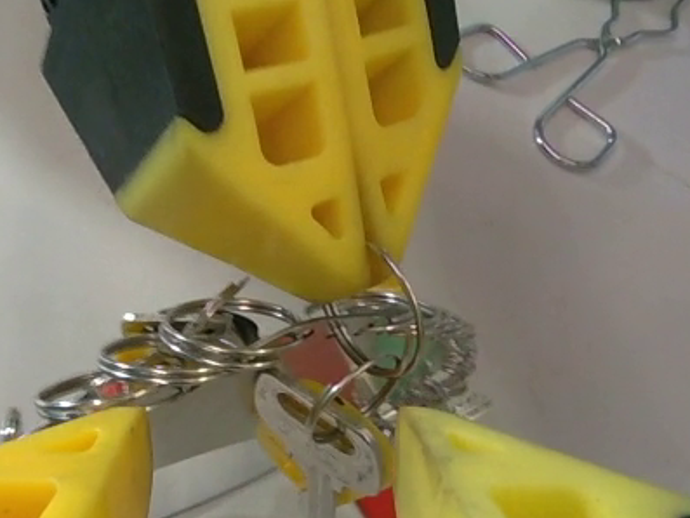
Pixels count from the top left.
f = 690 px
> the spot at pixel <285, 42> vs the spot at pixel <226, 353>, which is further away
Of the spot at pixel <285, 42> and the spot at pixel <226, 353>, the one farther from the camera is the spot at pixel <226, 353>.
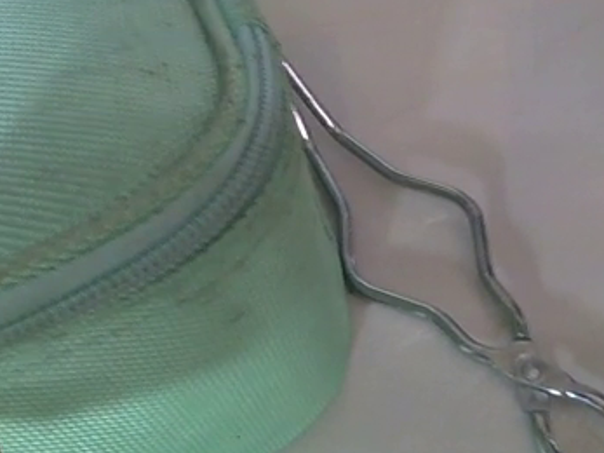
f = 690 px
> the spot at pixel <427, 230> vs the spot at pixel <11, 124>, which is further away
Of the spot at pixel <427, 230> and the spot at pixel <11, 124>, the one farther from the camera is the spot at pixel <427, 230>.
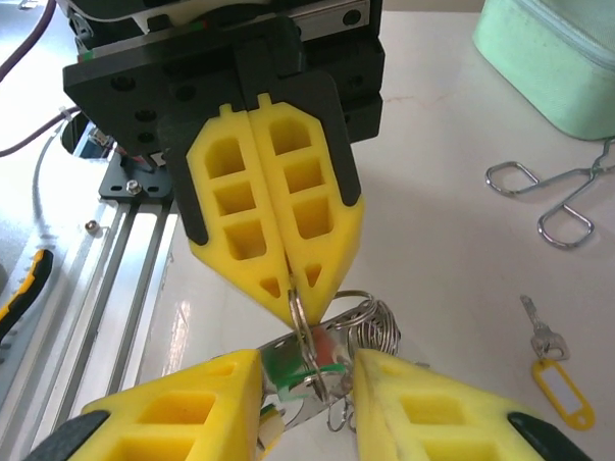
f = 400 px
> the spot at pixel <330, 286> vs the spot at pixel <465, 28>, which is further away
Of the spot at pixel <330, 286> and the spot at pixel <465, 28>, the one farther from the camera is the spot at pixel <465, 28>.
